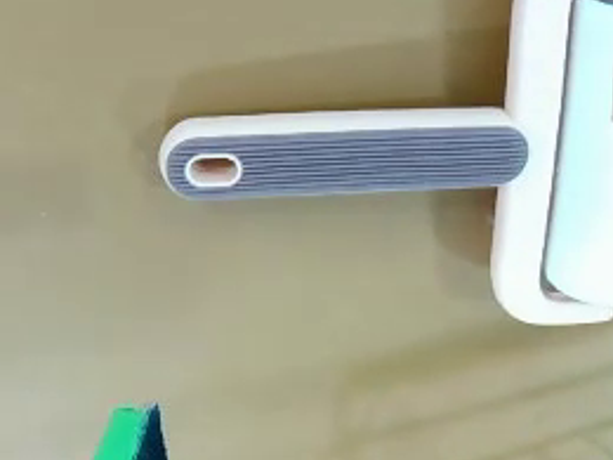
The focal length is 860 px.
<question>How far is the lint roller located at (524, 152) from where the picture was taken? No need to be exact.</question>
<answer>About 0.25 m.</answer>
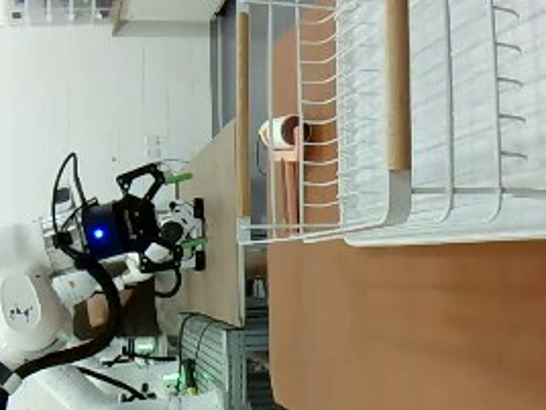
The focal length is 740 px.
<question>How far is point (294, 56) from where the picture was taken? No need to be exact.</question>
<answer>About 1.08 m.</answer>
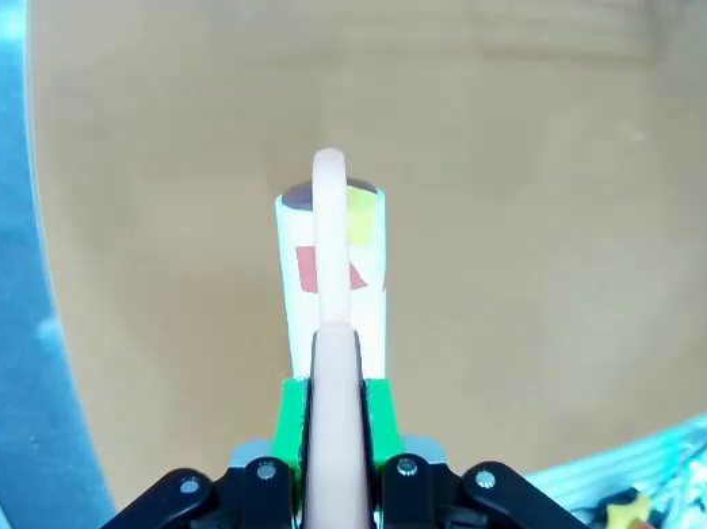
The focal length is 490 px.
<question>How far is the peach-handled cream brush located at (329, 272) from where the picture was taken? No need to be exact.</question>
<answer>About 0.15 m.</answer>
